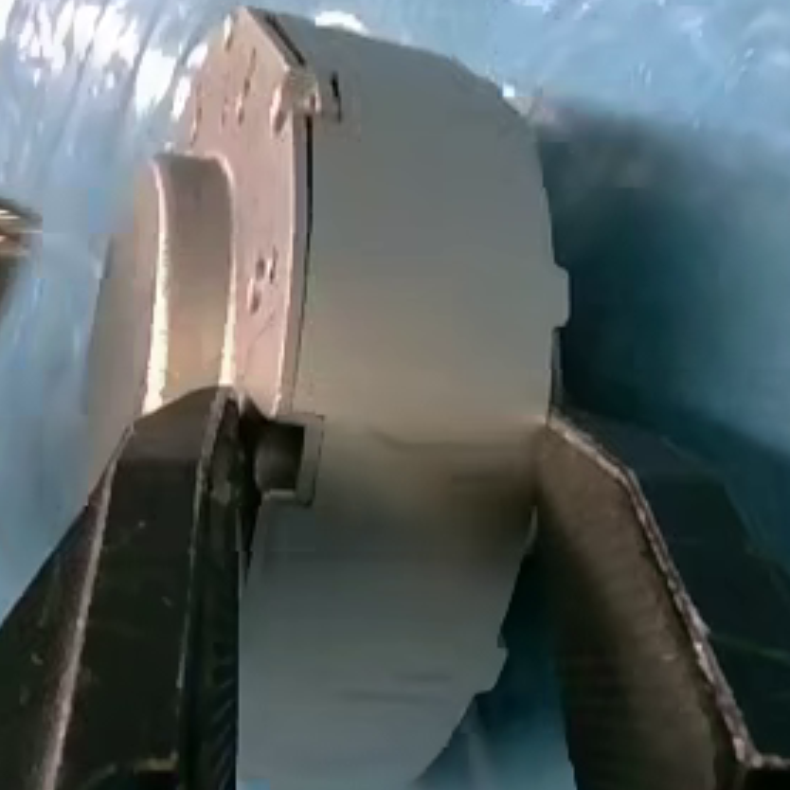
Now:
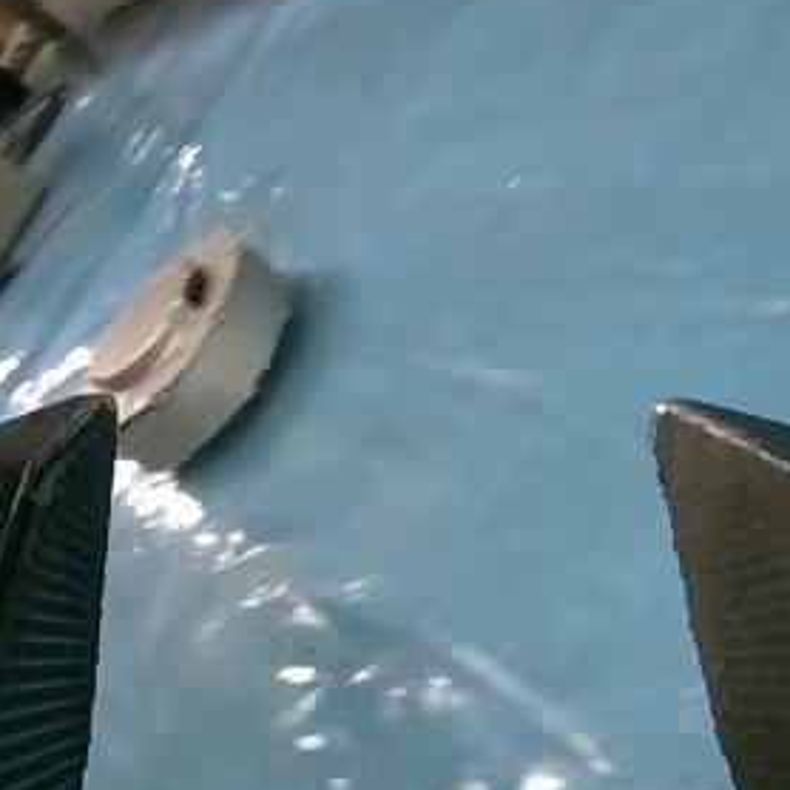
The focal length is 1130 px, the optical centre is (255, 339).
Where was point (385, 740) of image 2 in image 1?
hidden
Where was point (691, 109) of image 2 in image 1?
out of view
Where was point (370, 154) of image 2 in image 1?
out of view
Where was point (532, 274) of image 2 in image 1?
out of view
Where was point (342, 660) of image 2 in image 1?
hidden
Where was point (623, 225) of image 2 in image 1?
out of view
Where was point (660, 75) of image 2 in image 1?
out of view
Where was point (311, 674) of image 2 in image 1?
hidden
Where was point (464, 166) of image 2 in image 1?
out of view
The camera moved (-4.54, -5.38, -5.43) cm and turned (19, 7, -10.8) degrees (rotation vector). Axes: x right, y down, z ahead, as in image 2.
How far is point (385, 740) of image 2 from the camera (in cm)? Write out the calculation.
In image 1: hidden, so can't triangulate
Depth ≈ 25.5 cm
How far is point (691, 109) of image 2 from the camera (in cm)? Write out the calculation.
In image 1: out of view, so can't triangulate
Depth ≈ 30.5 cm
